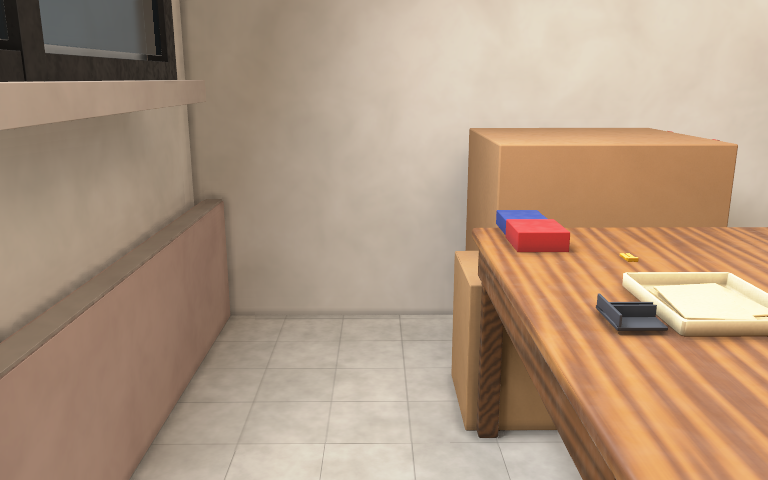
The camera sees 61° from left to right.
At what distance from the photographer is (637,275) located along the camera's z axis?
5.071 feet

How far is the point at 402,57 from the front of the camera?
3130 millimetres

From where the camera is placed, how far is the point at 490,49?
3.126m

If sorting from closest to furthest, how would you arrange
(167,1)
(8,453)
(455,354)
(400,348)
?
1. (8,453)
2. (167,1)
3. (455,354)
4. (400,348)

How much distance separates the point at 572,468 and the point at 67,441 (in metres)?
1.501

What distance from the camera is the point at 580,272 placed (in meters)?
1.670

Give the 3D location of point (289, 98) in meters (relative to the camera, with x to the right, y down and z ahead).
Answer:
(-0.464, -0.694, 3.172)

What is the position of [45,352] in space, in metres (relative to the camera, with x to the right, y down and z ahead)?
(-0.798, 0.265, 1.525)

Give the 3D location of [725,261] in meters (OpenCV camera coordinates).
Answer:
(0.934, 0.059, 1.769)

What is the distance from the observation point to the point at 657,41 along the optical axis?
3.125 meters

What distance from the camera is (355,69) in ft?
10.308

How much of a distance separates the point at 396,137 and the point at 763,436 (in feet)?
8.175

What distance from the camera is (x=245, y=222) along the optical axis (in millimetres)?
3321

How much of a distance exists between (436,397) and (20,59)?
1.857 m

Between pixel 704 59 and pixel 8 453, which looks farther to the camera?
pixel 704 59

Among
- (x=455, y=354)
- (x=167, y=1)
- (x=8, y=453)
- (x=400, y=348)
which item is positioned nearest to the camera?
(x=8, y=453)

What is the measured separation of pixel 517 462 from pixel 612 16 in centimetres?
214.7

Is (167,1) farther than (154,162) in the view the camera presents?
No

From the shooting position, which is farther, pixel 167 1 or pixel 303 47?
pixel 303 47

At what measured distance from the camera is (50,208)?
1.846 metres

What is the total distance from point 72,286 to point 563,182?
166.8cm

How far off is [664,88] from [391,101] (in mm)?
1344

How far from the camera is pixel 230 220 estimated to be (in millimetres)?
3317
